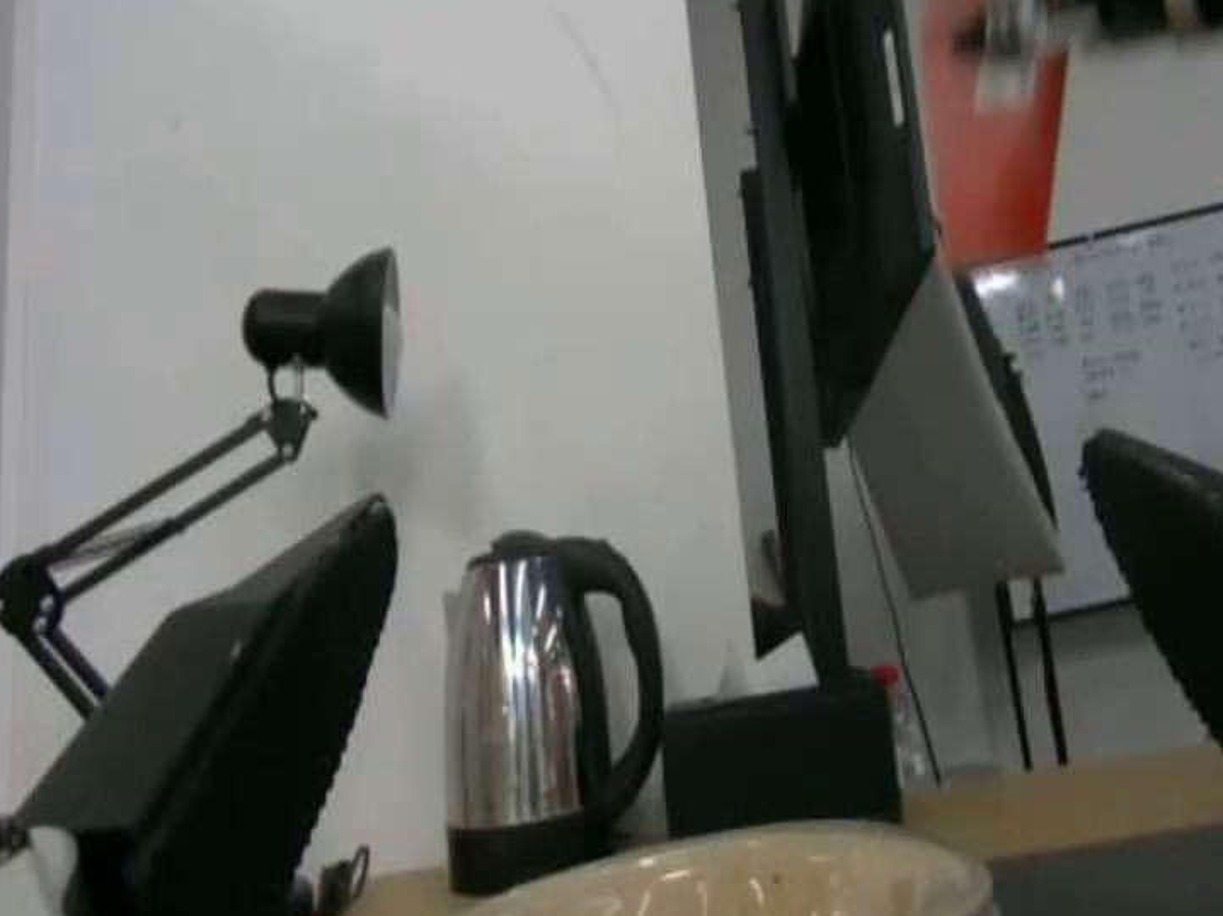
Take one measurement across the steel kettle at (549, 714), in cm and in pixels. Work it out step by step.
Physical span ≈ 19.5 cm
Edges: (447, 714), (663, 714)
Apparent span = 663 - 447 = 216 px
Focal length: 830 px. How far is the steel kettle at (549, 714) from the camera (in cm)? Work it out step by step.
Depth = focal length × physical span / apparent span = 830 × 19.5 / 216 = 74.9 cm
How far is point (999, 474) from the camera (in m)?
1.819
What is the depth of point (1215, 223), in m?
2.739
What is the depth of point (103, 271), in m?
0.928
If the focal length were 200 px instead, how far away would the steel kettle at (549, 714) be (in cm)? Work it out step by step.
Depth = focal length × physical span / apparent span = 200 × 19.5 / 216 = 18.1 cm
